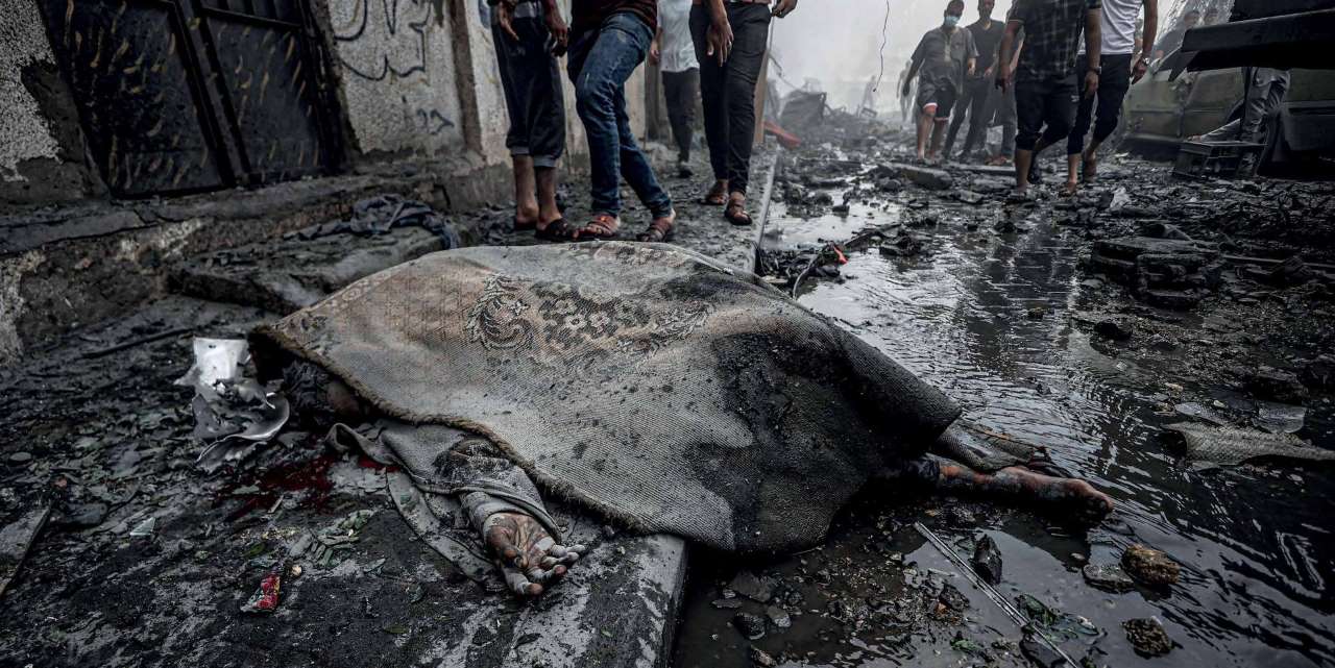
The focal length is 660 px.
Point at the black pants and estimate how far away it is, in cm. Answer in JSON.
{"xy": [1102, 99], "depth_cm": 459.5}
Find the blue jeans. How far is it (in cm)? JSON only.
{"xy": [609, 114], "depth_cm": 250.5}
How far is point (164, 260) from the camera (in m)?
2.111
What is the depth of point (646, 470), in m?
1.230
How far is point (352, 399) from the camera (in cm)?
149.5
